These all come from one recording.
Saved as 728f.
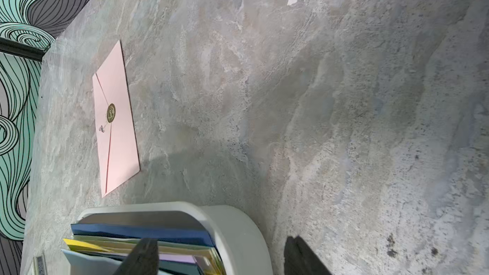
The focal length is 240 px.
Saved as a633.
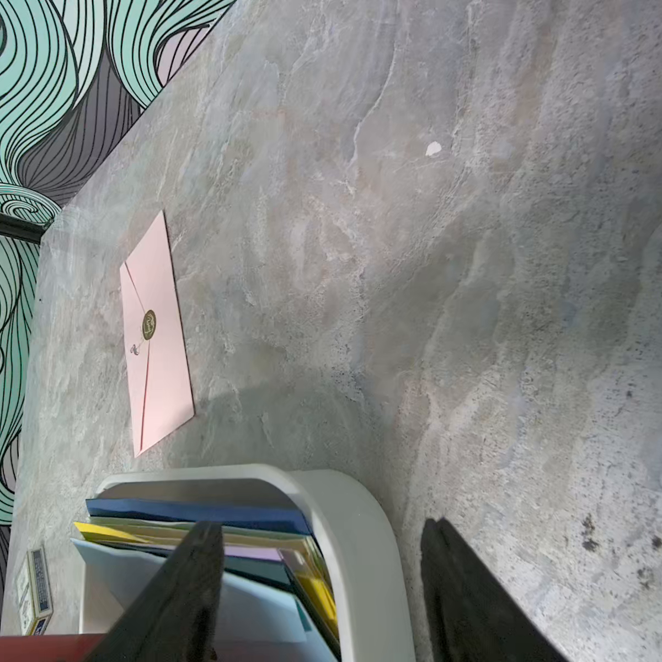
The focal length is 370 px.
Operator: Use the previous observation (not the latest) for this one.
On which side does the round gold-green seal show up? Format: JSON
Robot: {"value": "left"}
